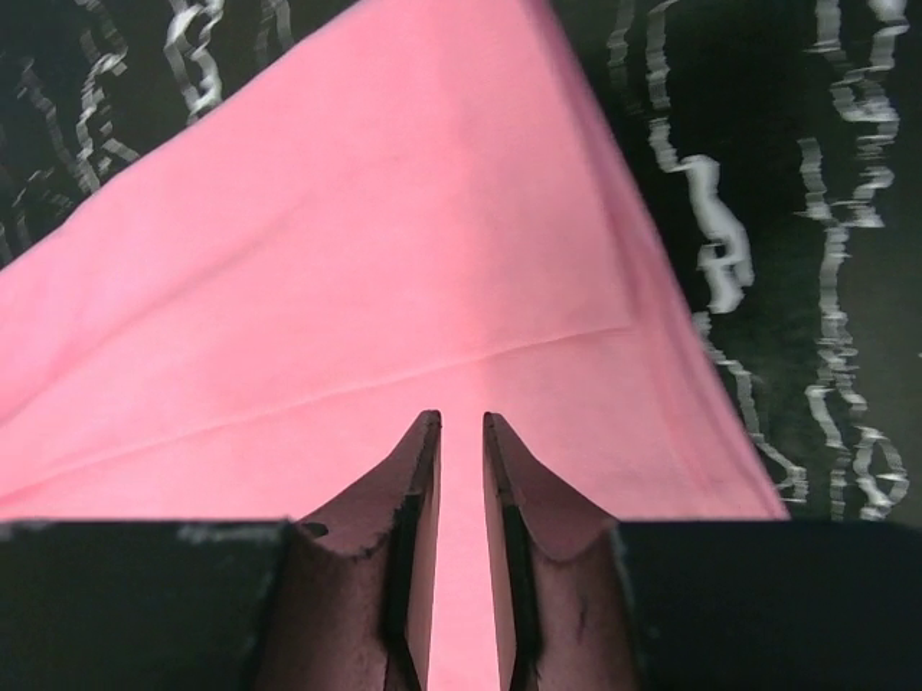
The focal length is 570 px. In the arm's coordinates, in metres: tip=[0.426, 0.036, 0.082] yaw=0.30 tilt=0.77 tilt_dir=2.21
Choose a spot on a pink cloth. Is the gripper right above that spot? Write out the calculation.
Pink cloth: at (405, 229)
Going straight down, the gripper lands at: (518, 376)
Offset right in the image ≈ -0.044 m
Offset up in the image ≈ 0.055 m
Image right, in the arm's axes = (cos(yaw), sin(yaw)) = (cos(0.30), sin(0.30)) = (0.955, 0.296)
Image up, in the arm's axes = (-sin(yaw), cos(yaw)) = (-0.296, 0.955)
Move = offset right × image right + offset up × image up = -0.044 × (0.955, 0.296) + 0.055 × (-0.296, 0.955) = (-0.058, 0.040) m
Target = tip + move = (0.426, 0.036) + (-0.058, 0.040) = (0.368, 0.076) m
Length of the move = √((-0.058)² + 0.040²) = 0.070 m
Lined up (within 0.02 m)? 0.070 ≥ 0.02, so no
